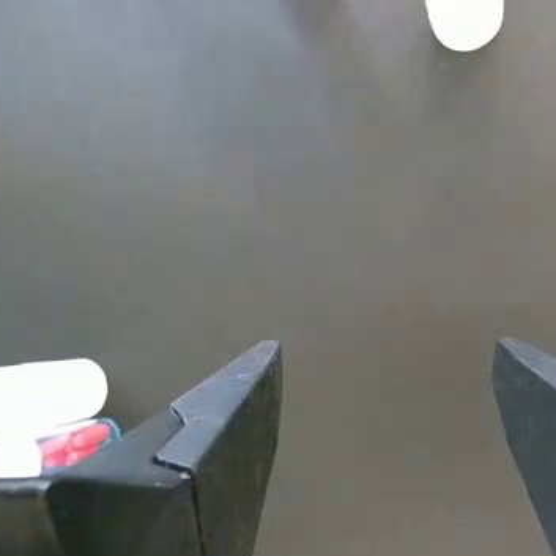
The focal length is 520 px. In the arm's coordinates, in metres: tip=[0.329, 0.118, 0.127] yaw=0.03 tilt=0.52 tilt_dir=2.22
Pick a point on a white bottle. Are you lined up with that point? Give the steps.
White bottle: pixel (478, 25)
Spot straight below the gripper: (468, 341)
Offset right in the picture ≈ 0.007 m
Offset up in the picture ≈ 0.143 m
Picture right, in the arm's axes = (cos(yaw), sin(yaw)) = (cos(0.03), sin(0.03)) = (1.000, 0.030)
Picture up, in the arm's axes = (-sin(yaw), cos(yaw)) = (-0.030, 1.000)
Move = offset right × picture right + offset up × picture up = 0.007 × (1.000, 0.030) + 0.143 × (-0.030, 1.000) = (0.003, 0.143) m
Target = tip + move = (0.329, 0.118) + (0.003, 0.143) = (0.332, 0.261) m
Length of the move = √(0.003² + 0.143²) = 0.143 m
Lined up (within 0.02 m)? 0.143 ≥ 0.02, so no
